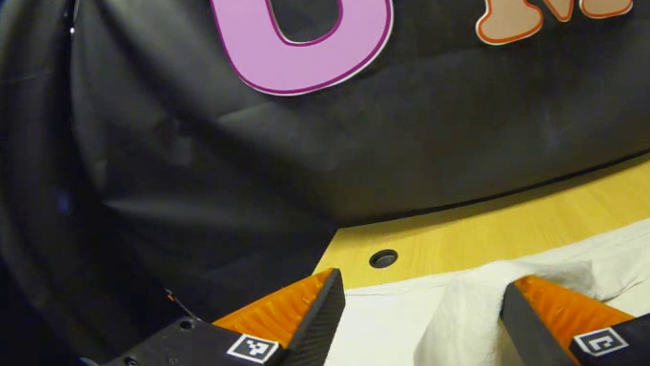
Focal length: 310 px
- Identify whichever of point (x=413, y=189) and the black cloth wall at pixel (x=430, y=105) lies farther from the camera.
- My answer is point (x=413, y=189).
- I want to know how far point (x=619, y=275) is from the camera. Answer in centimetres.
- It's roughly 21.1 centimetres from the lens.
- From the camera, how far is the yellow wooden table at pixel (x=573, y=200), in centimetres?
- It's roughly 37.6 centimetres from the lens.
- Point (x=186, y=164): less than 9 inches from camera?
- no
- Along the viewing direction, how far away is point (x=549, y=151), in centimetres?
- Somewhere near 39.5 centimetres.
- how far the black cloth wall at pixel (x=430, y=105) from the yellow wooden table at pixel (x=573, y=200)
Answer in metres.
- That's roughly 0.304 metres.
